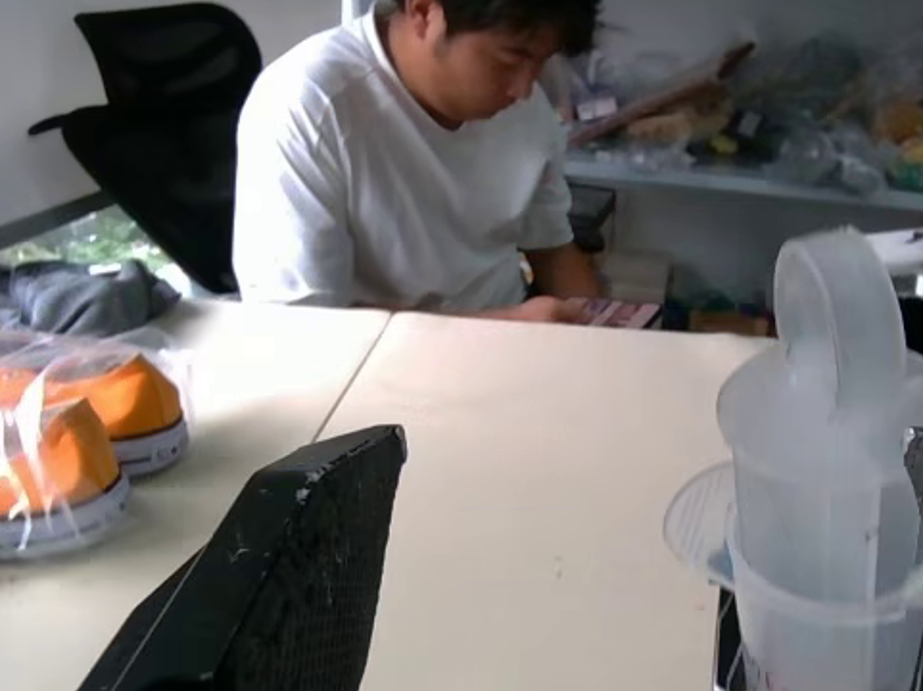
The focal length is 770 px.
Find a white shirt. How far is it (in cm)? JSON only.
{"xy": [400, 148], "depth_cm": 89.7}
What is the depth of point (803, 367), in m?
0.136
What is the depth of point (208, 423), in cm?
54.5
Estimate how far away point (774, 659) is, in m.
0.156
